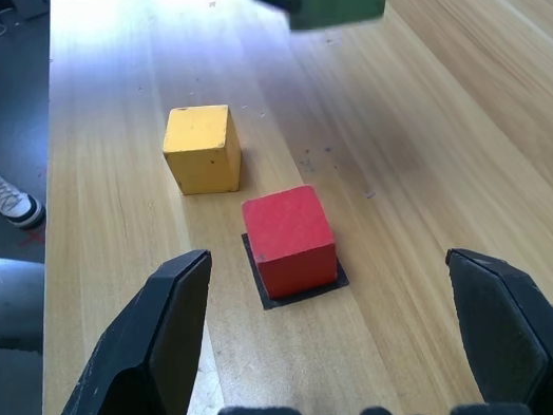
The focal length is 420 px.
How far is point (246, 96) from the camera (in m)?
0.335
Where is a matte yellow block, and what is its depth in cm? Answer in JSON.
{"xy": [201, 148], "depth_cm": 25.1}
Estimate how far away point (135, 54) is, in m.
0.380
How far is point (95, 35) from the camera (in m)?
0.403
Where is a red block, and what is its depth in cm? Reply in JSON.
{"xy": [292, 243], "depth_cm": 20.9}
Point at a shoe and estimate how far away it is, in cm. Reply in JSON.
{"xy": [13, 204], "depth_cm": 132.6}
